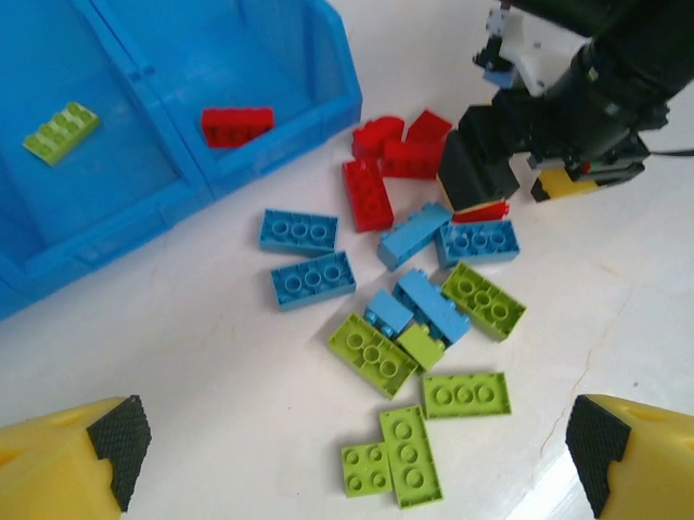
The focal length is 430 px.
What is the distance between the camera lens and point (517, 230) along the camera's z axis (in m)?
0.390

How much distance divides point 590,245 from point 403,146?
19.2cm

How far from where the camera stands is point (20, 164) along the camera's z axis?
39.2 centimetres

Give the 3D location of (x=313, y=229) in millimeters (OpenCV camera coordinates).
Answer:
(-28, -25, 359)

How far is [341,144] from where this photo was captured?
42.1cm

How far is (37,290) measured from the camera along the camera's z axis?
1.036 feet

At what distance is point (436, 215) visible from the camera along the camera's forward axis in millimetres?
358

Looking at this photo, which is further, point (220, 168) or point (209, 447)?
point (220, 168)

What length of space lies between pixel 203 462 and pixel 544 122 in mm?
331

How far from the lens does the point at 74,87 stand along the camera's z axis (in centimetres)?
43.1

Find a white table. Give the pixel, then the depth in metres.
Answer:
[163, 358], 0.333 metres

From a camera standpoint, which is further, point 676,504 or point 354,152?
point 354,152

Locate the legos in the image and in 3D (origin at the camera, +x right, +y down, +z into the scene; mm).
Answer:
(312,280), at (-28, 17, 349)

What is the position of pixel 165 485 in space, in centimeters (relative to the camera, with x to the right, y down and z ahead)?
(-12.9, 16.0, 29.8)

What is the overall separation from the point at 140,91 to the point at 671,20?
31.8cm

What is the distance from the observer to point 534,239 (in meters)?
0.386

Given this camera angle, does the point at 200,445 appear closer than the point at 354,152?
Yes

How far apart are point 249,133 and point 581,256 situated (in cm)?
32.2

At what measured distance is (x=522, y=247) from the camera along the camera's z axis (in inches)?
15.07
